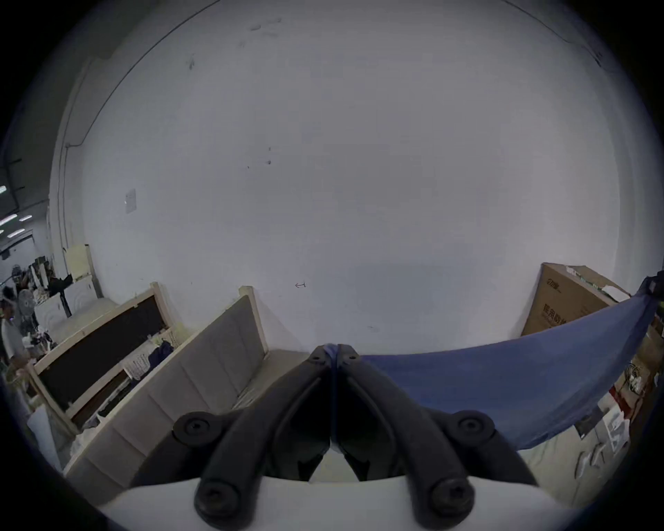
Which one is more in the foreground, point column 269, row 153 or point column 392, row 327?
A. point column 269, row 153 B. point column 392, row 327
A.
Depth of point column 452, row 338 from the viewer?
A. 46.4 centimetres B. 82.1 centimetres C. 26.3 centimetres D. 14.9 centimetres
B.
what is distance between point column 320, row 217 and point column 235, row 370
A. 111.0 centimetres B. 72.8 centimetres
B.
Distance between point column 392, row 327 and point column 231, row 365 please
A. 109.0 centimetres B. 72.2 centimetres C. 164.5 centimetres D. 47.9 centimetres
B.
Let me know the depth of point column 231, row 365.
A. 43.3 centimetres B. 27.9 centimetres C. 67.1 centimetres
C.
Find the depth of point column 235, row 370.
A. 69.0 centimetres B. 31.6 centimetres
A.
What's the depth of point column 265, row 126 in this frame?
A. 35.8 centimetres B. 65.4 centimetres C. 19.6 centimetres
B.
